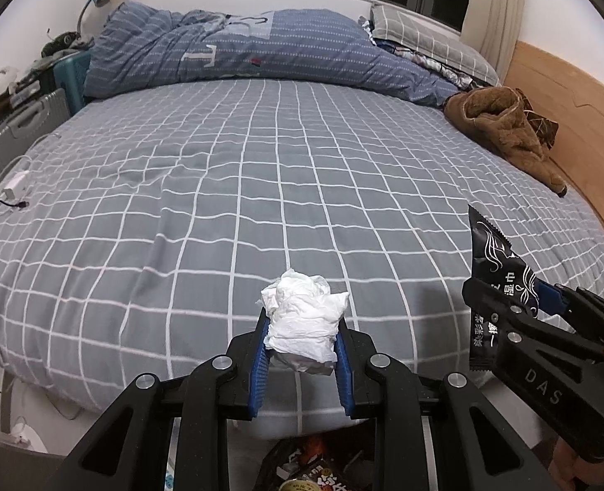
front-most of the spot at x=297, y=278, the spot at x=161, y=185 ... spot at x=297, y=278
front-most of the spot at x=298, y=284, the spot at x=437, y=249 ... spot at x=298, y=284
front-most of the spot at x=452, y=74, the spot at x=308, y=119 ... spot at x=308, y=119
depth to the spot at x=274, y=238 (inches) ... 9.7
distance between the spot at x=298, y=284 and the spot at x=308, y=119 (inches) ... 18.8
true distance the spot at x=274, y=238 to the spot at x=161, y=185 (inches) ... 6.6
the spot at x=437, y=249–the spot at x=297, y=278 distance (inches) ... 8.3
